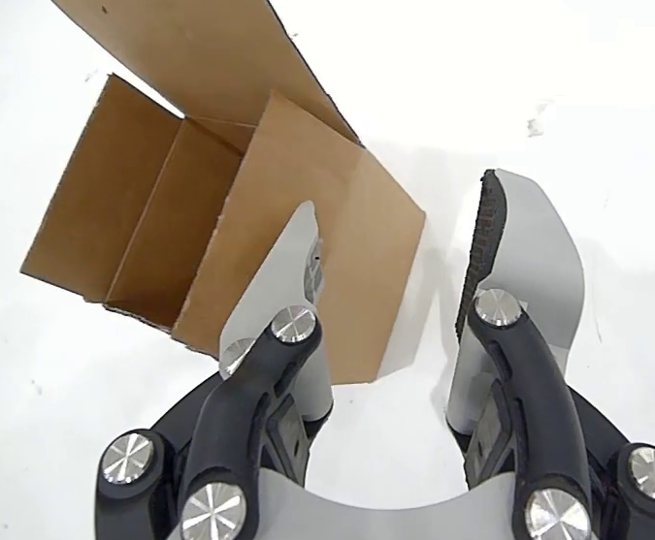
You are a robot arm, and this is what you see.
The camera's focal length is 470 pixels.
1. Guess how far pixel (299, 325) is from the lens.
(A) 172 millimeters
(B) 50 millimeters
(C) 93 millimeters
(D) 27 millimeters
(C) 93 millimeters
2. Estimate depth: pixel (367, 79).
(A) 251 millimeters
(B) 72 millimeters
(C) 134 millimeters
(A) 251 millimeters
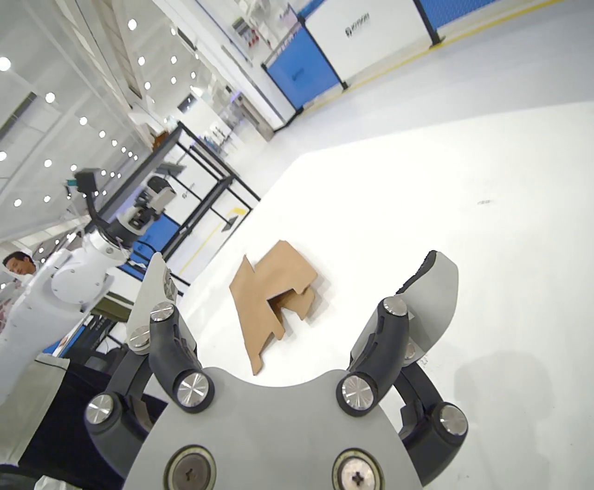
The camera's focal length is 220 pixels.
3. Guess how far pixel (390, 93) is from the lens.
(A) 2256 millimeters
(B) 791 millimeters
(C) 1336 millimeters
(A) 2256 millimeters
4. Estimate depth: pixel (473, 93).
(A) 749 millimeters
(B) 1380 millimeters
(B) 1380 millimeters
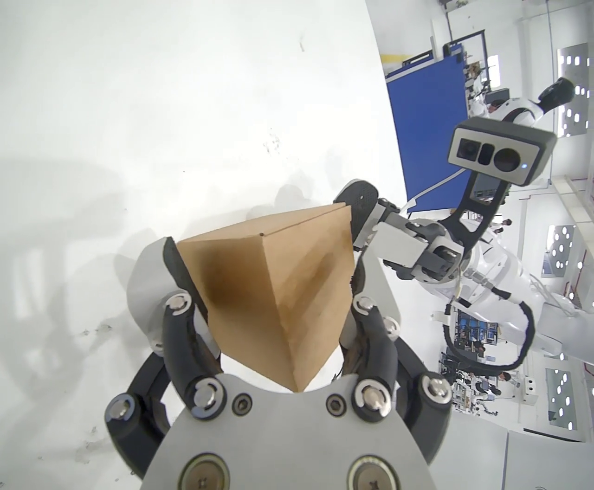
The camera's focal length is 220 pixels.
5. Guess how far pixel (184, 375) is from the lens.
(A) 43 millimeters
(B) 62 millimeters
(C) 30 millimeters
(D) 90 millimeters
(B) 62 millimeters
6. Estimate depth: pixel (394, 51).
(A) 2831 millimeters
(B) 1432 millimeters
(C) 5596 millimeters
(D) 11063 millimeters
(A) 2831 millimeters
